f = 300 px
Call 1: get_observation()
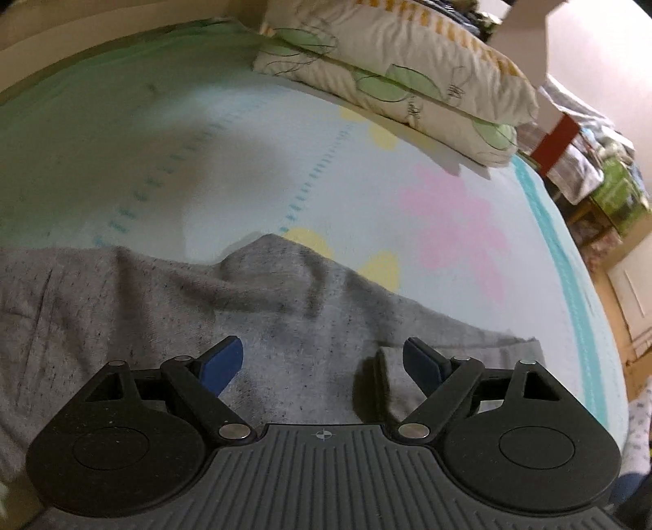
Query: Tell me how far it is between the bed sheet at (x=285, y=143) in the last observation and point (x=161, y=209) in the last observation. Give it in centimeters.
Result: around 21.7 centimetres
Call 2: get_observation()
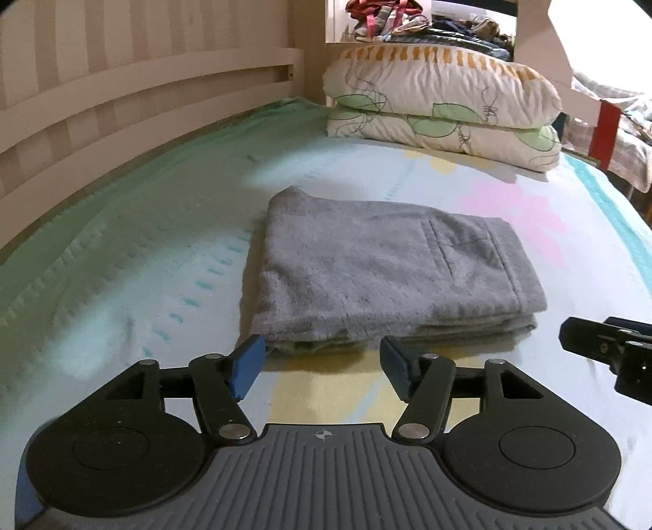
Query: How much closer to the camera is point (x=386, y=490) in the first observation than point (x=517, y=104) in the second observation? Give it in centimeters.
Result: 47.9 centimetres
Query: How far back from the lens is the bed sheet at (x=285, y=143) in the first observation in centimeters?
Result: around 40.8 centimetres
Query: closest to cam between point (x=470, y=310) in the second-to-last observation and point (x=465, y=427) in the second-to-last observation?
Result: point (x=465, y=427) in the second-to-last observation
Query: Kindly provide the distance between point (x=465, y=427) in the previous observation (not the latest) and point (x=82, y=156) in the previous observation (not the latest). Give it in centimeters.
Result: around 41.6 centimetres
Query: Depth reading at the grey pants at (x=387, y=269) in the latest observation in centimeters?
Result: around 25.5 centimetres
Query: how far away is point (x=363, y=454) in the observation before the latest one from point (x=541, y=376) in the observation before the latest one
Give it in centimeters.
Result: around 6.6 centimetres
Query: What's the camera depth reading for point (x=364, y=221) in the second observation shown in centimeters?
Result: around 30.5 centimetres
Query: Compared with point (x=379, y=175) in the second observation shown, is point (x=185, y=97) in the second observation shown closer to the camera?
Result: no
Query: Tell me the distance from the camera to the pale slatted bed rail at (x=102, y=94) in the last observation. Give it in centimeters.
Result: around 45.1 centimetres
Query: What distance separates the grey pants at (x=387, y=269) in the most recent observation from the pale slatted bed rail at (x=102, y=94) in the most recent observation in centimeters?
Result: around 68.8 centimetres
